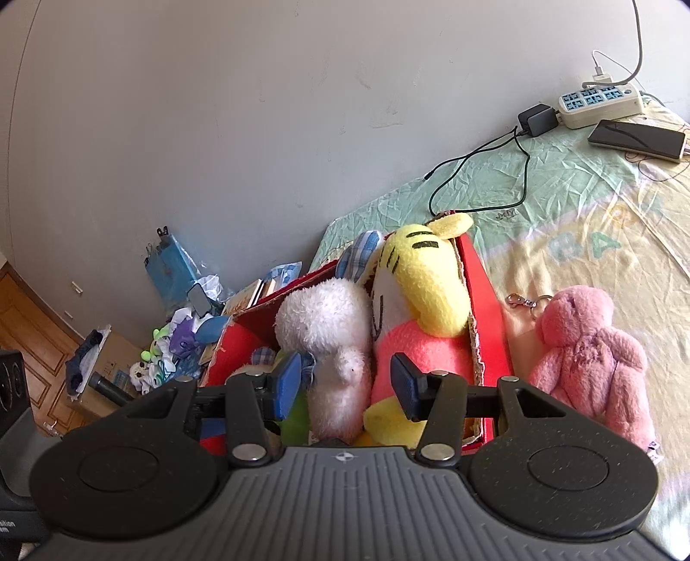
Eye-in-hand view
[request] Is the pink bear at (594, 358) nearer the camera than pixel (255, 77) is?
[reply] Yep.
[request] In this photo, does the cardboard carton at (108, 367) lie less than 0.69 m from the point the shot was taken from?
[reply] Nope.
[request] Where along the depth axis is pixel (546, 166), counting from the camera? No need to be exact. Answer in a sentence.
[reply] It's about 0.39 m away.
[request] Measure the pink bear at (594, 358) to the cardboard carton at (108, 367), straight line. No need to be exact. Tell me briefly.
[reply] Roughly 1.37 m in a straight line.
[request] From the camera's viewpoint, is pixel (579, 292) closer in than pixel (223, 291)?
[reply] Yep.
